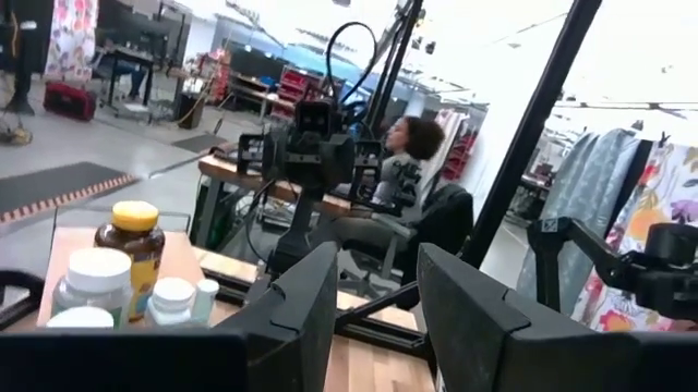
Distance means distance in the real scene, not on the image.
range pixel <589, 162> to pixel <457, 78> - 9.4 feet
depth of pixel <52, 211> - 7.8 feet
deeper object, pixel <457, 78> vs pixel <99, 179> - pixel <457, 78>
